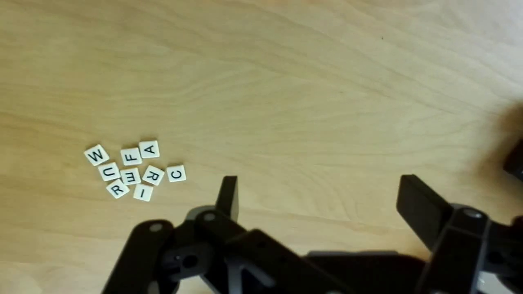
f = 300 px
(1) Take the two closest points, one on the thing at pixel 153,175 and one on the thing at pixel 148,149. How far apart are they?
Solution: 10 millimeters
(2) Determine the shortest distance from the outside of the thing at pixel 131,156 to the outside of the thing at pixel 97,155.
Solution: 14 millimeters
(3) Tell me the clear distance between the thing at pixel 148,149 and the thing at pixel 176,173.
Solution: 16 millimeters
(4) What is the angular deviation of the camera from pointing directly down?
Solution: 22 degrees
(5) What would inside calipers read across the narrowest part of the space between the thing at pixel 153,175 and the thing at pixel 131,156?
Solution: 9 millimeters
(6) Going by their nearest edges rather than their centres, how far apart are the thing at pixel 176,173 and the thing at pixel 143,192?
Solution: 21 millimeters
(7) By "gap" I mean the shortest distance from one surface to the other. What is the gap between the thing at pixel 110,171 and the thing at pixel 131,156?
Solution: 9 millimeters
